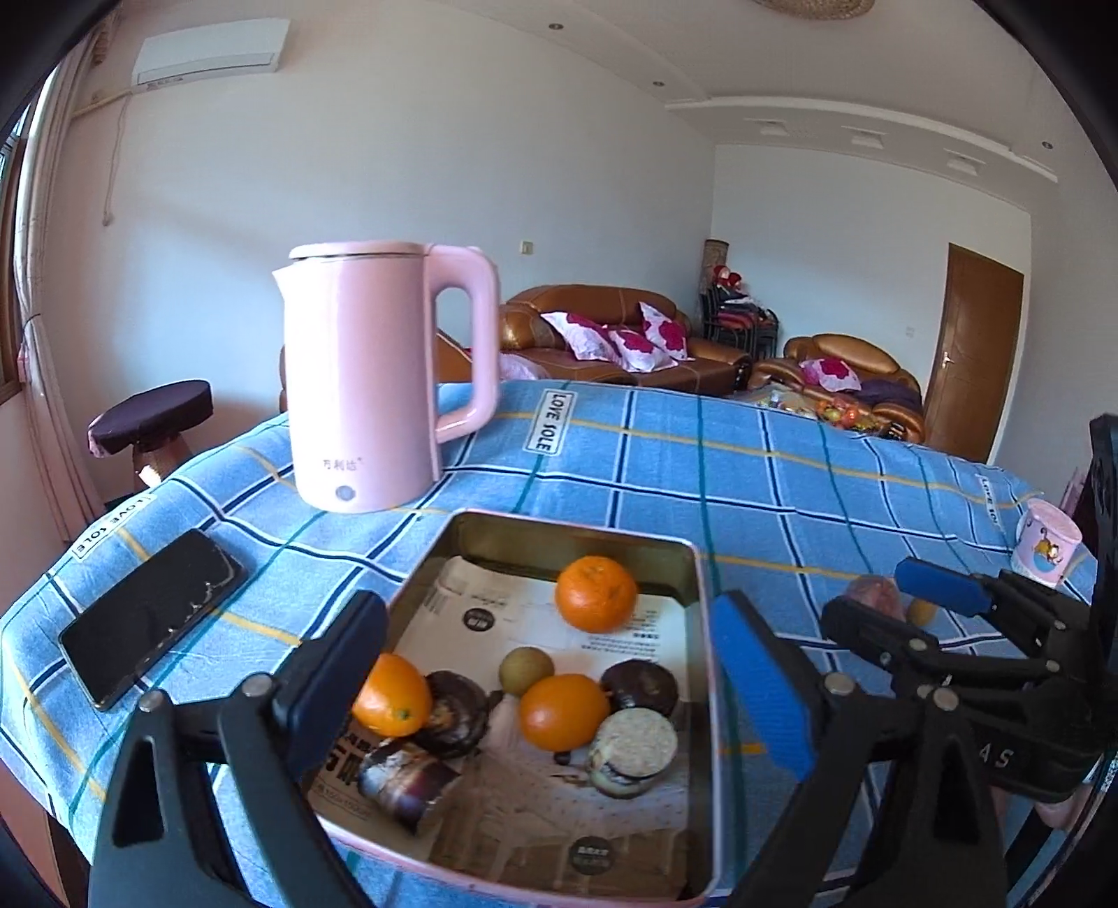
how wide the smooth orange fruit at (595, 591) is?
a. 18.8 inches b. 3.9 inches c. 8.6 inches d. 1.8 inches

d

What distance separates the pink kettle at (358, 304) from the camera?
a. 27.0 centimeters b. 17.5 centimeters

a

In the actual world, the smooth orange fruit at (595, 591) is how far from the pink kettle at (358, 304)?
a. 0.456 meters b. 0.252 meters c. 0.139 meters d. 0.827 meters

b

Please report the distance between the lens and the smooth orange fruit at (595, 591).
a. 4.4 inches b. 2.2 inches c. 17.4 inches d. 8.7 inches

d

